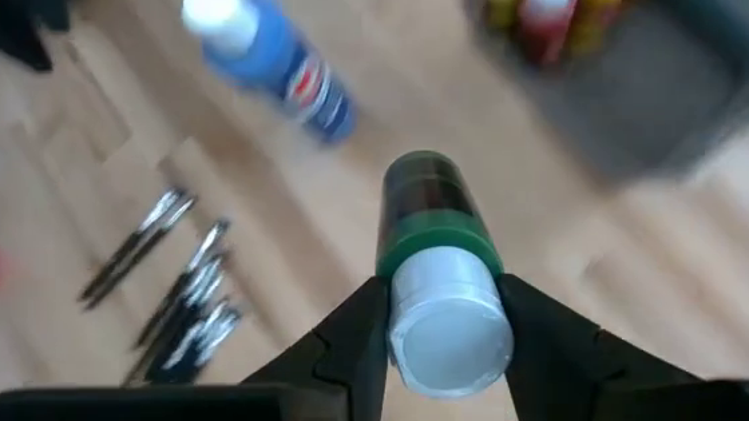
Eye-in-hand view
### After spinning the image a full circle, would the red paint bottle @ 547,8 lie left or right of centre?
Right.

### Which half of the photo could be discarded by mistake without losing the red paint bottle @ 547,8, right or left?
Left.

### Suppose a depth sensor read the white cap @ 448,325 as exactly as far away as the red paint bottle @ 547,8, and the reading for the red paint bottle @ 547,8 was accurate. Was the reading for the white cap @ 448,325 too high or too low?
Too high.

